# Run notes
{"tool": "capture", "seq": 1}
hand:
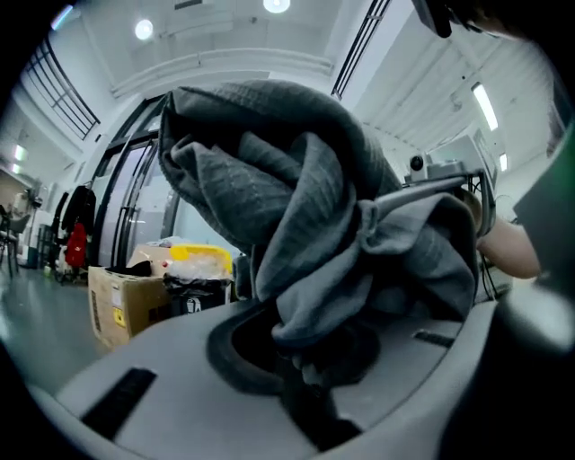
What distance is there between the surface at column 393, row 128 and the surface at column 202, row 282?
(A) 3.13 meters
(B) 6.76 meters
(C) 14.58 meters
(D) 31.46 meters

A

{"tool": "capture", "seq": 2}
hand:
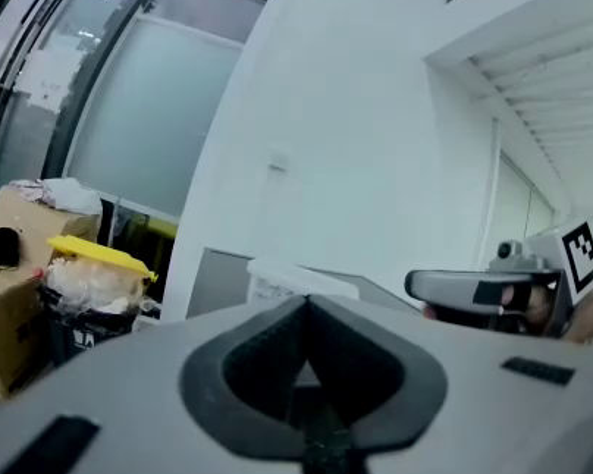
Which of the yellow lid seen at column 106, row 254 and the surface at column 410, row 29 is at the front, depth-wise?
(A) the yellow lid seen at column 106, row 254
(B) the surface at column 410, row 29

A

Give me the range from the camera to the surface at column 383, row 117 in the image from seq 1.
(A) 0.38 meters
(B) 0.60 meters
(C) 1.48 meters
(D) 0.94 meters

C

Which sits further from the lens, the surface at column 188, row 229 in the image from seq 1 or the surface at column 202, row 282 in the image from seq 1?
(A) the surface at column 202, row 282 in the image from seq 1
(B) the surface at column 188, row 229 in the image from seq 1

B

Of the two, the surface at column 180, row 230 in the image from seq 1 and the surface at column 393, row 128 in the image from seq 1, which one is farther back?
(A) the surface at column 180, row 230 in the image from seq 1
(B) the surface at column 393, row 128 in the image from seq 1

B

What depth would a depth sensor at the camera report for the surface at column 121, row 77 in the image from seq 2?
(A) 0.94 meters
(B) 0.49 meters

A

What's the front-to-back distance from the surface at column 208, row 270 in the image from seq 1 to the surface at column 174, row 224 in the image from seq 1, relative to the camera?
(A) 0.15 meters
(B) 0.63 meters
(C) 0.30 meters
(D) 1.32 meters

B

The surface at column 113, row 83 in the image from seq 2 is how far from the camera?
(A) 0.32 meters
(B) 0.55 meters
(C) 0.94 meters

C

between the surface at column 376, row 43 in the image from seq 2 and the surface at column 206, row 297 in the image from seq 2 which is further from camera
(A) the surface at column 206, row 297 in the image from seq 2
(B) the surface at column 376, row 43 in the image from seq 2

B

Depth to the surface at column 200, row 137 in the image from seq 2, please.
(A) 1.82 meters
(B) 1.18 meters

B

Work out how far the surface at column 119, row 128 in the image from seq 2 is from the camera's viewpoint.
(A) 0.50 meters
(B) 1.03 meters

B

